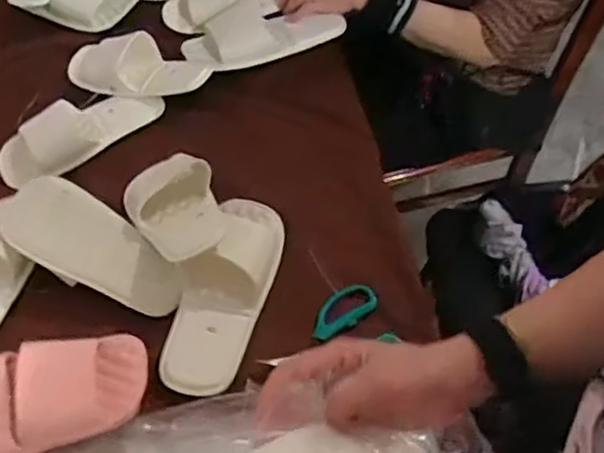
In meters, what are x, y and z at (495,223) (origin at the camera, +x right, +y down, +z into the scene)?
(0.338, -0.005, 1.086)

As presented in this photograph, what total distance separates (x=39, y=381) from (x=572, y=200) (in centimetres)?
87.6

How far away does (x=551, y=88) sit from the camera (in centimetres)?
120.6

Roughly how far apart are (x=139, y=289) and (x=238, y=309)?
120mm

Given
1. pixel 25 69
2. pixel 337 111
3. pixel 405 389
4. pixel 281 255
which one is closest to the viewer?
pixel 405 389

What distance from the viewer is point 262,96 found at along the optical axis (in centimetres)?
89.2

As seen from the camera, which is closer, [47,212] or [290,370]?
[290,370]

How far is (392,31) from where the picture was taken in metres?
1.012

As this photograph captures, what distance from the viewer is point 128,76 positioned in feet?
3.072

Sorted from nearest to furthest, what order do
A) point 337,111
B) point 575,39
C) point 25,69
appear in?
point 337,111 < point 25,69 < point 575,39

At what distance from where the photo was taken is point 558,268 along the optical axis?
104.0 centimetres

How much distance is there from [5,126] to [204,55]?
0.301 meters

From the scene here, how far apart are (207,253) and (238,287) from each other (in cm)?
5.5

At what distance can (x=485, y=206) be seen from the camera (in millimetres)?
1121

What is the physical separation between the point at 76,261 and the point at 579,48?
3.140 feet

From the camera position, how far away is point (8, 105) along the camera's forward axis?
947mm

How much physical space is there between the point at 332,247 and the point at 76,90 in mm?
474

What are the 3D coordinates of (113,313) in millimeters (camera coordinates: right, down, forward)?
(-212, 99, 726)

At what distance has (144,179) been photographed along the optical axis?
31.73 inches

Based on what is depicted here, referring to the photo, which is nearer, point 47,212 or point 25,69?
point 47,212

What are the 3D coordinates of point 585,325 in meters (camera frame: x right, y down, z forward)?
(0.193, 0.068, 0.419)

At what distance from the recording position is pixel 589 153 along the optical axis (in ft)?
5.618
